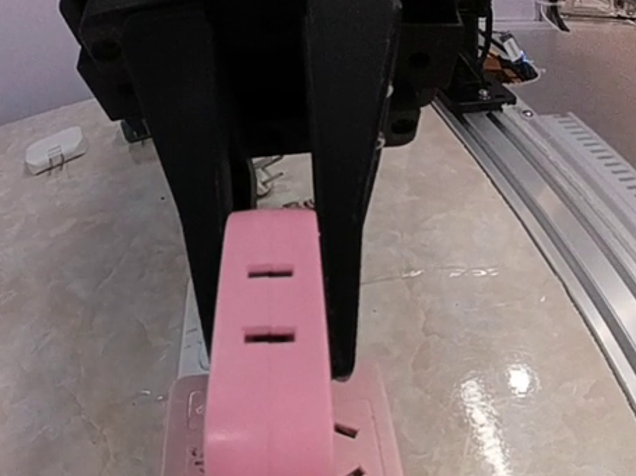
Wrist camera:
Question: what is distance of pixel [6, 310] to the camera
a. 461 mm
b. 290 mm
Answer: b.

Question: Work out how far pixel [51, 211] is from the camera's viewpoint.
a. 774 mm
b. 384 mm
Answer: b.

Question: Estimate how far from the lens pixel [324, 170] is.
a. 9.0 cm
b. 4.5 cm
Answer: a.

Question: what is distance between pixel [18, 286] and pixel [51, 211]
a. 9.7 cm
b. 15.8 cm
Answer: a.

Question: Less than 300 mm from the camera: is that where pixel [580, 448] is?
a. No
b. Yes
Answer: b.

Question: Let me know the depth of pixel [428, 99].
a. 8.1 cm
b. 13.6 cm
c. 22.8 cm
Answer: b.

